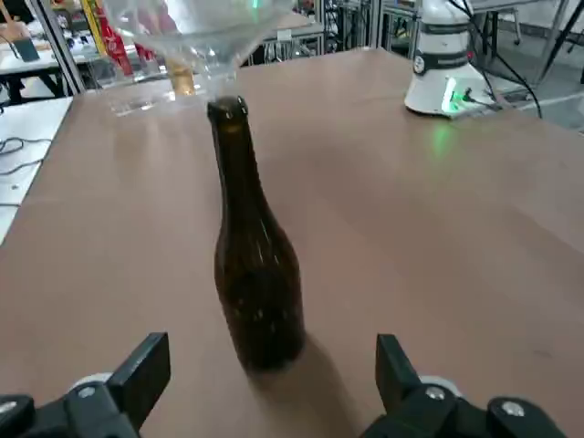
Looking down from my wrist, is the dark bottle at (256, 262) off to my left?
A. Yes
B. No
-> A
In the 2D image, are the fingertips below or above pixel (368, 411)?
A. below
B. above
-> B
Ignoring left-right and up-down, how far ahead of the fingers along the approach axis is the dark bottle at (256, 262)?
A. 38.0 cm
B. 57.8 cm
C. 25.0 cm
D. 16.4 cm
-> D
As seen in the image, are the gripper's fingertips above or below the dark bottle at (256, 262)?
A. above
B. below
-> B
